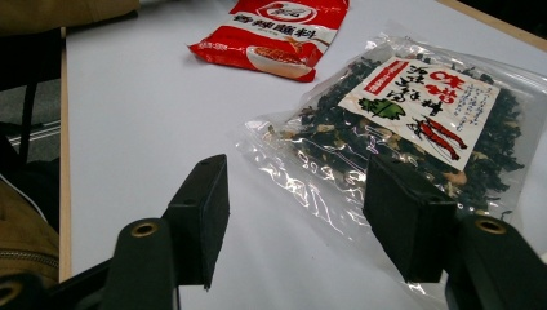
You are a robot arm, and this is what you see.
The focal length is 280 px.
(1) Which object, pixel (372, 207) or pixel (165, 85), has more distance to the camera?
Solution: pixel (165, 85)
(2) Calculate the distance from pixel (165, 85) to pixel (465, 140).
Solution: 27.8 cm
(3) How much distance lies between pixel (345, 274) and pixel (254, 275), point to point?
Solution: 5.5 cm
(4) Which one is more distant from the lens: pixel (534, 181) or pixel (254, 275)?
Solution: pixel (534, 181)
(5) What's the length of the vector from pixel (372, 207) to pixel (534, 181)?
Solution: 20.3 cm
